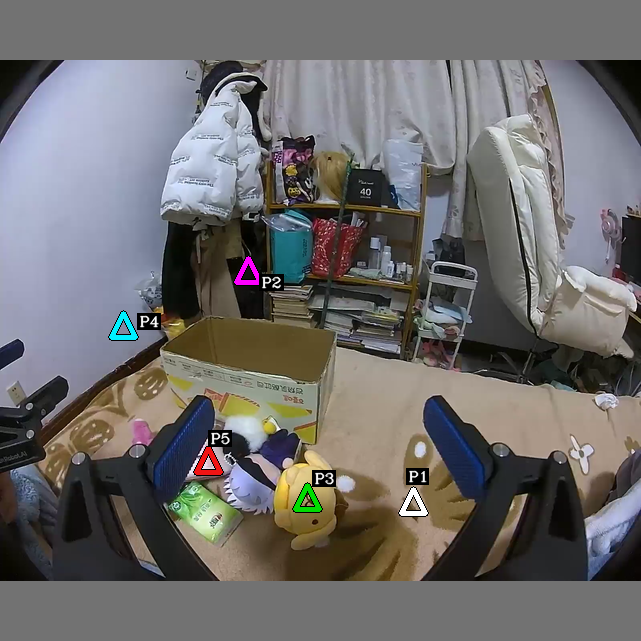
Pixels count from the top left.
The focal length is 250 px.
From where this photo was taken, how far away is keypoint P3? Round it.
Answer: ~21 centimeters
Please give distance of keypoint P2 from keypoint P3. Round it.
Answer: ~117 centimeters
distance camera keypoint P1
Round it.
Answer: ~23 centimeters
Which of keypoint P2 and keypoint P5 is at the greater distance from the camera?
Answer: keypoint P2
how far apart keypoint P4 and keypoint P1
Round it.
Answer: ~134 centimeters
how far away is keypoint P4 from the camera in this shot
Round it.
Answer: ~96 centimeters
